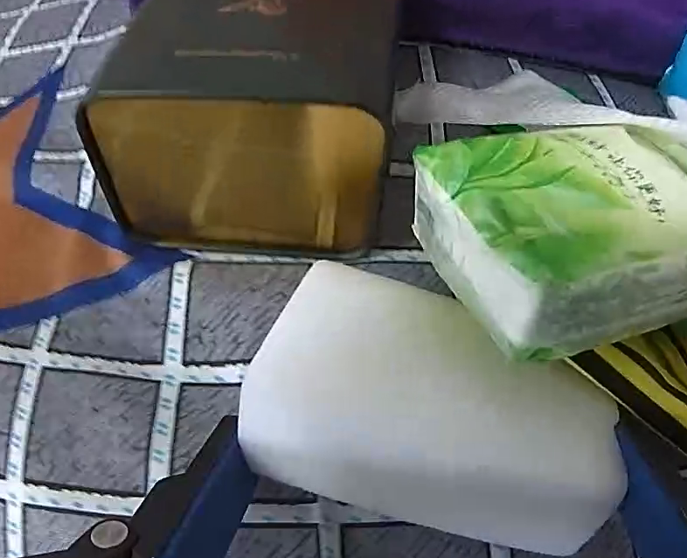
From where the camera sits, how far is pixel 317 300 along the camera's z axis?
11.9cm

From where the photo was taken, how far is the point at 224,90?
0.114m

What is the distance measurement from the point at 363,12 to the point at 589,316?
0.325ft

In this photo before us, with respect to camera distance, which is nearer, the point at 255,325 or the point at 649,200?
the point at 649,200

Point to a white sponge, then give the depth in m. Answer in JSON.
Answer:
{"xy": [431, 427], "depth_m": 0.100}

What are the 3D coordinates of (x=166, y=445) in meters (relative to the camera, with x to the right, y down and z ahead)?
(-0.047, 0.042, 0.130)

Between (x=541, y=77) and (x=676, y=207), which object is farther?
(x=541, y=77)

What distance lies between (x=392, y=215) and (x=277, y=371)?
0.084 m

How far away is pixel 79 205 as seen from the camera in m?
0.170

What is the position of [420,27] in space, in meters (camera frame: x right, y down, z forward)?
(0.031, -0.110, 0.216)

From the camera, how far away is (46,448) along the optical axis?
4.96 inches

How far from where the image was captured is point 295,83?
0.115 metres

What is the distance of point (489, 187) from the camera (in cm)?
10.2

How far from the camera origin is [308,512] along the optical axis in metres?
0.124

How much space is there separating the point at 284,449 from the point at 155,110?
3.19 inches

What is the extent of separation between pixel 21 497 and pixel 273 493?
7.2 cm

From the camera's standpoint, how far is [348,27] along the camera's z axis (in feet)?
0.422

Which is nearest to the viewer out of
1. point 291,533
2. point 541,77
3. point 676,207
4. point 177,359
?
point 676,207
